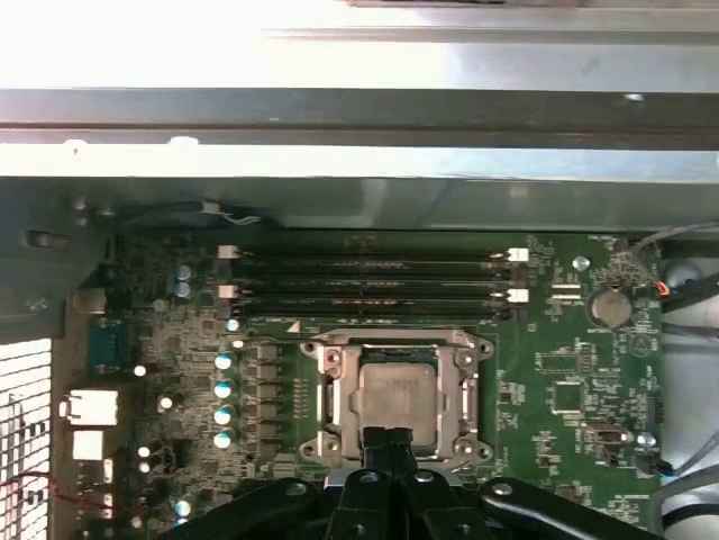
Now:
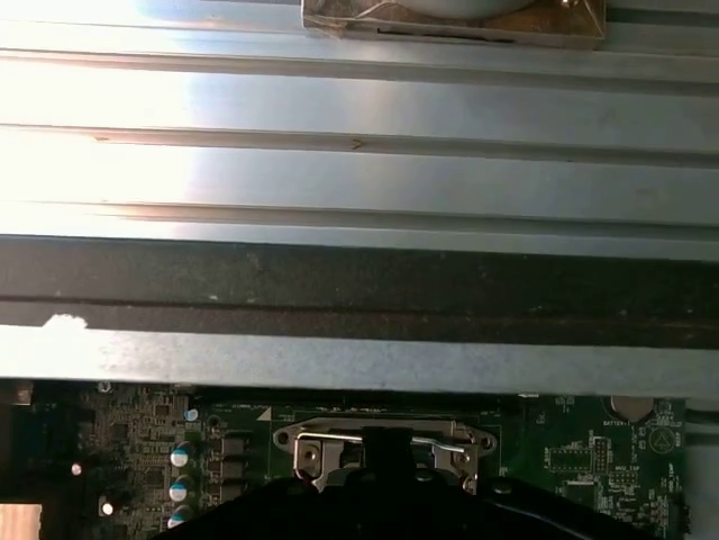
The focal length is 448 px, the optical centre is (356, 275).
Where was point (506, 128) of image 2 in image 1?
[498, 80]
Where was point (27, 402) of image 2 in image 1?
[102, 310]
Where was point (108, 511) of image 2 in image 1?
[167, 405]
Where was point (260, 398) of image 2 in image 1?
[289, 312]
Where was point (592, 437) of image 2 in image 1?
[578, 343]
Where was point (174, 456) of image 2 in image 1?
[219, 359]
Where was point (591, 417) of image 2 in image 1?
[576, 326]
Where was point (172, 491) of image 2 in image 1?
[218, 389]
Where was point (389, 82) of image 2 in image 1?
[394, 43]
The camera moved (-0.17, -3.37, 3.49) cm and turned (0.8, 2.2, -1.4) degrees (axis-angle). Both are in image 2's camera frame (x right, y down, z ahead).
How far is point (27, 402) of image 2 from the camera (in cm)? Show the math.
In image 1: (102, 310)
Lens distortion: small
With the camera's turn undone = (102, 310) rotated by (-0.8, -2.2, 1.4) degrees = (78, 311)
Shift in y = 311 - 402 = -91 px
Pixels from centre = 311 - 275 = 36 px
Depth = (focal length · move down - pixels from centre · move ahead) / shift = (448 · (-3.37) - 36 · 3.49) / (-91) = (-1509.76 - 125.64) / (-91) = -1635.4 / (-91) = 18.0 cm
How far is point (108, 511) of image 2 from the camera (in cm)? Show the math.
In image 1: (167, 405)
Lens distortion: small
With the camera's turn undone = (167, 405) rotated by (-0.8, -2.2, 1.4) degrees = (142, 409)
Shift in y = 409 - 511 = -102 px
Pixels from centre = 409 - 275 = 134 px
Depth = (focal length · move down - pixels from centre · move ahead) / shift = (448 · (-3.37) - 134 · 3.49) / (-102) = (-1509.76 - 467.66) / (-102) = -1977.42 / (-102) = 19.4 cm
